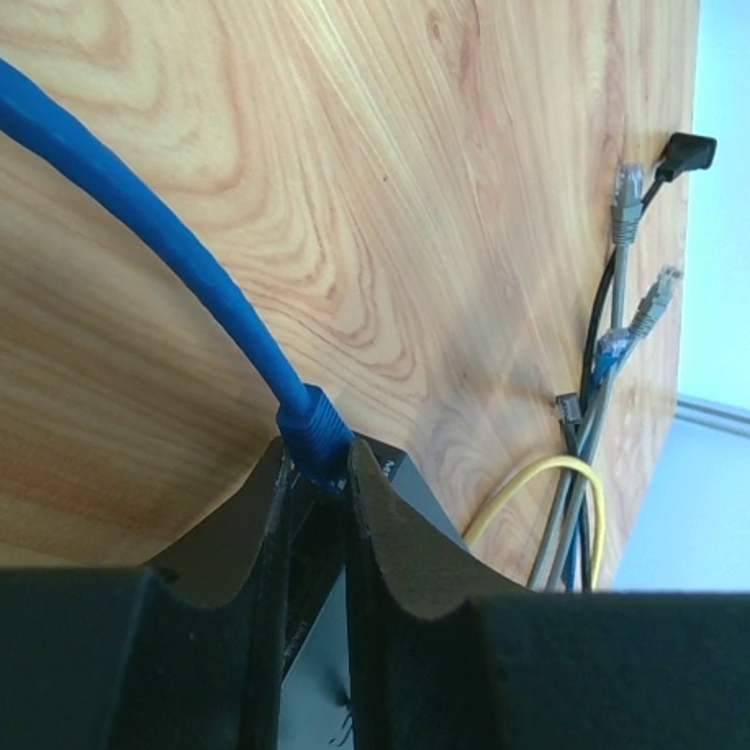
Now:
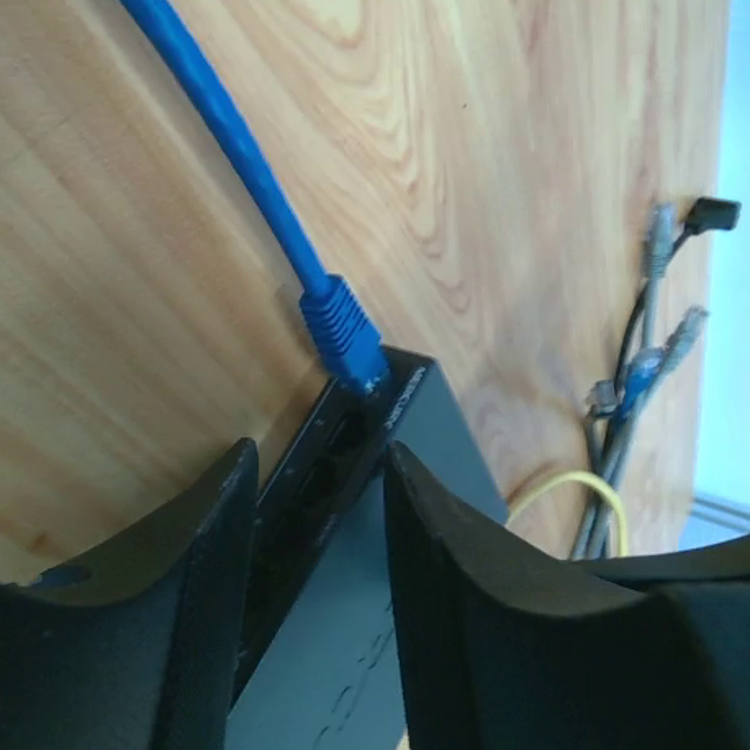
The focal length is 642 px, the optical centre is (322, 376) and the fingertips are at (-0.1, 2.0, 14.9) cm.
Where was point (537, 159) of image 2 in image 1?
[480, 186]
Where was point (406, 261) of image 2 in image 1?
[332, 365]
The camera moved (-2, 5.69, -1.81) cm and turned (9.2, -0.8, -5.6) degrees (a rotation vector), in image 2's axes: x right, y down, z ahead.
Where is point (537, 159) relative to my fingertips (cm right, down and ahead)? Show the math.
Match in image 1: (480, 186)
Lens distortion: small
Corrected for the turn = (480, 186) rotated by (-9.2, 0.8, 5.6) degrees = (497, 309)
Disparity in y = 309 − 159 = 150 px
Pixels from centre = 309 − 376 = -67 px
Depth = (focal length × move down − pixels from centre × move ahead) / disparity = (642 × 5.69 − (-67) × (-1.81)) / 150 = (3652.98 − 121.27) / 150 = 3531.71 / 150 = 23.5 cm
Right of the camera = (x − centre x) × depth / focal length = (537 − 322) × 23.5 / 642 = 7.9 cm
Down from the camera = (y − centre y) × depth / focal length = (159 − 376) × 23.5 / 642 = -7.9 cm
Offset = (right, down, depth) − fingertips = (7.9, -7.9, 23.5) − (-0.1, 2.0, 14.9) = (8.0, -9.9, 8.6) cm
Is that point where the fingertips would close? no
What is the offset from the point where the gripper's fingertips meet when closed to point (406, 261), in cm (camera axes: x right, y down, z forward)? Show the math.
Match in image 1: (332, 365)
Lens distortion: small
Corrected for the turn = (332, 365) rotated by (-9.2, 0.8, 5.6) degrees = (337, 470)
Disparity in y = 470 − 261 = 209 px
Pixels from centre = 470 − 376 = 94 px
Depth = (focal length × move down − pixels from centre × move ahead) / disparity = (642 × 5.69 − 94 × (-1.81)) / 209 = (3652.98 − (-170.14)) / 209 = 3823.12 / 209 = 18.3 cm
Right of the camera = (x − centre x) × depth / focal length = (406 − 322) × 18.3 / 642 = 2.4 cm
Down from the camera = (y − centre y) × depth / focal length = (261 − 376) × 18.3 / 642 = -3.3 cm
Offset = (right, down, depth) − fingertips = (2.4, -3.3, 18.3) − (-0.1, 2.0, 14.9) = (2.5, -5.3, 3.4) cm
Is that point where the fingertips would close? no
